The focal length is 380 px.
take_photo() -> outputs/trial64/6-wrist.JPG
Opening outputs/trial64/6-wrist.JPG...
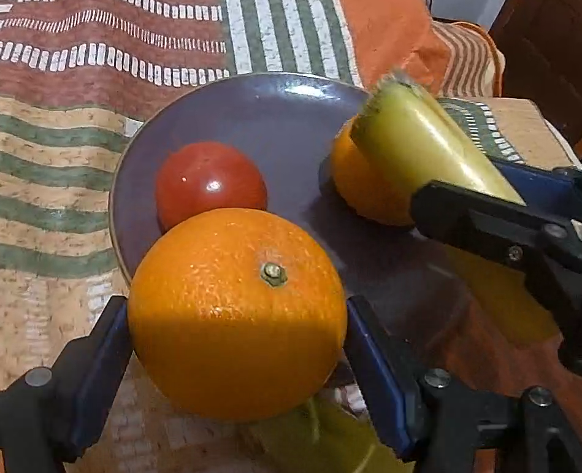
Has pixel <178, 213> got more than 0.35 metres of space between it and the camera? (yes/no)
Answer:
No.
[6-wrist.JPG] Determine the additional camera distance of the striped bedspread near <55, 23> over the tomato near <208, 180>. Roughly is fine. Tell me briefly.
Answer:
About 0.04 metres.
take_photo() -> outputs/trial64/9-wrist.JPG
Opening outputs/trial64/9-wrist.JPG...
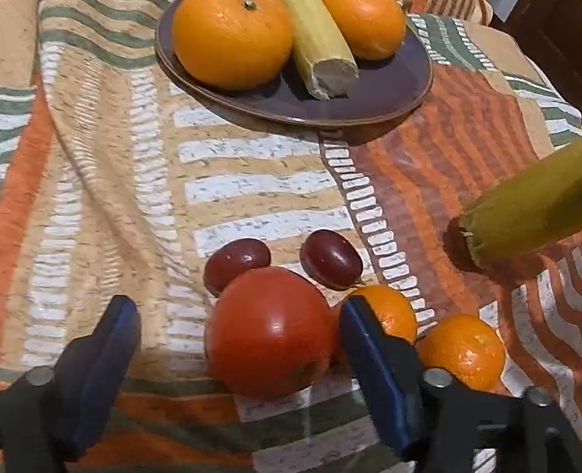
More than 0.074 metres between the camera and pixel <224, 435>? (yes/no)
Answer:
Yes.
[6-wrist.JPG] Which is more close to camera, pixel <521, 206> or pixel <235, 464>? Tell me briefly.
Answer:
Pixel <521, 206> is closest.
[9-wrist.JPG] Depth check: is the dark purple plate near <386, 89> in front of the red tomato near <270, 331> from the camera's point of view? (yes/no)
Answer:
No.
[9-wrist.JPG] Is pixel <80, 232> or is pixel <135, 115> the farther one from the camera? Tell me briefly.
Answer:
I think pixel <135, 115>.
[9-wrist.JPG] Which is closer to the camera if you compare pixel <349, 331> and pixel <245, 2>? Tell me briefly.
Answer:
Closer: pixel <349, 331>
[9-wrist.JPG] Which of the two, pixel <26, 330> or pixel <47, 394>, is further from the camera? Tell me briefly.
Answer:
Pixel <26, 330>, it's more distant.
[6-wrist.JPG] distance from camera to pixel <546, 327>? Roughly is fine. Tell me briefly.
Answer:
The camera is 0.10 metres from pixel <546, 327>.
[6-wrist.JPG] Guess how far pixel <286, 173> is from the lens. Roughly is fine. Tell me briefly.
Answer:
That's 0.20 metres.
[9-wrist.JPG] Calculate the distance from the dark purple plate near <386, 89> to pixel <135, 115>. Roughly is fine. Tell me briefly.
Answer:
It comes to 0.16 metres.
